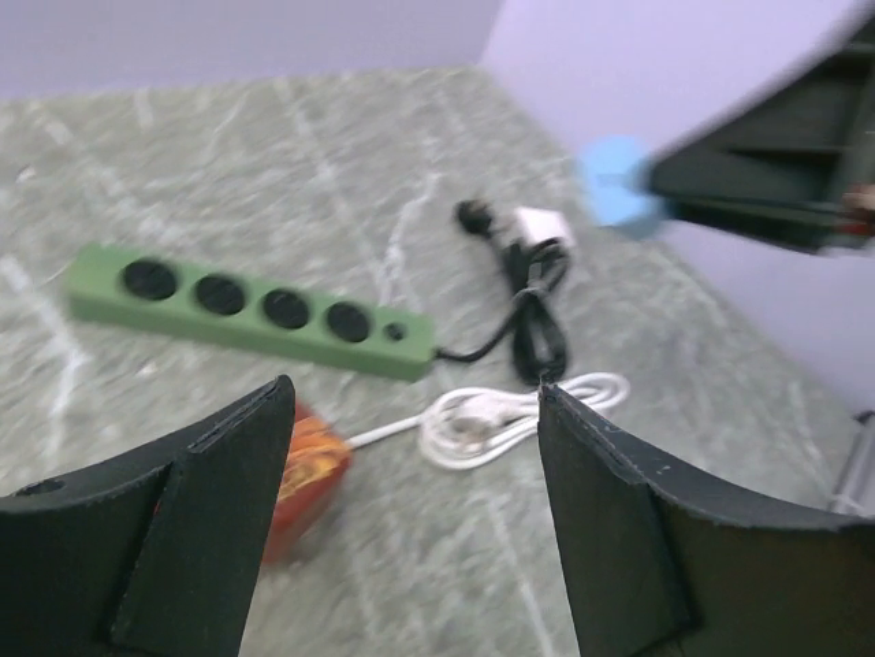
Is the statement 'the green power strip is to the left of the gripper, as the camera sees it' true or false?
true

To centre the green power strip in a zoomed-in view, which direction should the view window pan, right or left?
left

